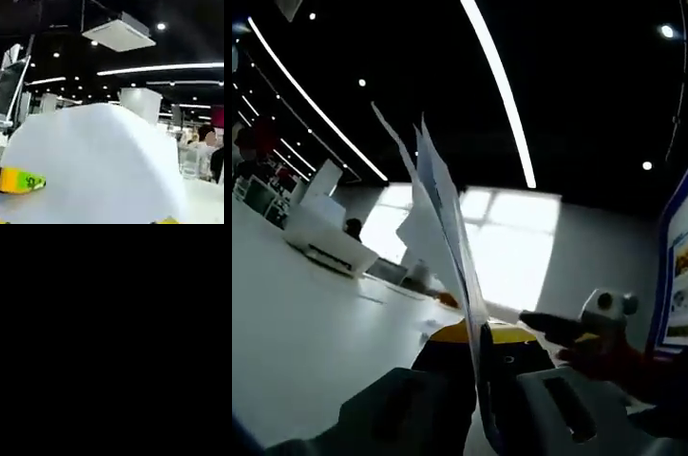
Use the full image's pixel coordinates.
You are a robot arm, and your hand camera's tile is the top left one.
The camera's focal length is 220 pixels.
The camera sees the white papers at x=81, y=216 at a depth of 0.6 feet.
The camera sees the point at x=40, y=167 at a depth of 0.8 feet.
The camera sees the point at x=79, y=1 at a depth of 2.4 feet.
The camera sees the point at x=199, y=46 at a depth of 12.3 feet.
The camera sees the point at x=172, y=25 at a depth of 11.0 feet.
